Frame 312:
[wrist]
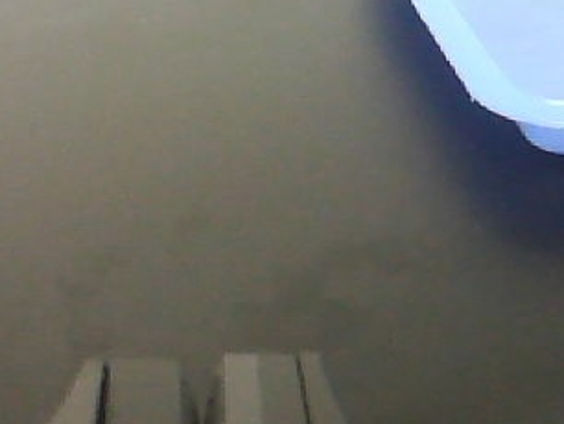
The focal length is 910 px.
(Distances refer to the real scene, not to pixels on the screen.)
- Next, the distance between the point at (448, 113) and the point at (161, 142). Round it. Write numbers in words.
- Twelve centimetres
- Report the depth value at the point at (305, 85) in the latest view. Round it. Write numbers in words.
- Forty centimetres
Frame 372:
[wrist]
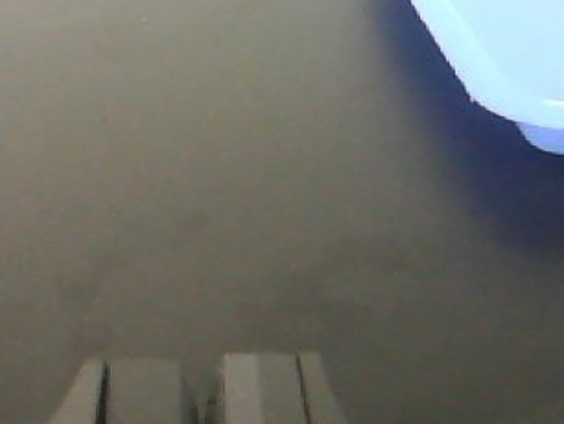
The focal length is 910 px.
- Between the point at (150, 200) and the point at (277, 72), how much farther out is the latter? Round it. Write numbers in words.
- Six centimetres
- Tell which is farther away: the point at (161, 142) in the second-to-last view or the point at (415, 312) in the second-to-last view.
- The point at (161, 142) in the second-to-last view
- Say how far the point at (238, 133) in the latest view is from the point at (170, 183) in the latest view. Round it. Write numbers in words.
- Four centimetres
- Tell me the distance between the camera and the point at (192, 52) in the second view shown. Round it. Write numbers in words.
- Forty-three centimetres
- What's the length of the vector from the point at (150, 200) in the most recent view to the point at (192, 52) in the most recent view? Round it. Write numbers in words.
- Eleven centimetres
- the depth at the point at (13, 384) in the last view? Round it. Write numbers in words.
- Twenty-nine centimetres
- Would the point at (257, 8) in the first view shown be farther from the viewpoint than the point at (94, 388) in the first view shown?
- Yes
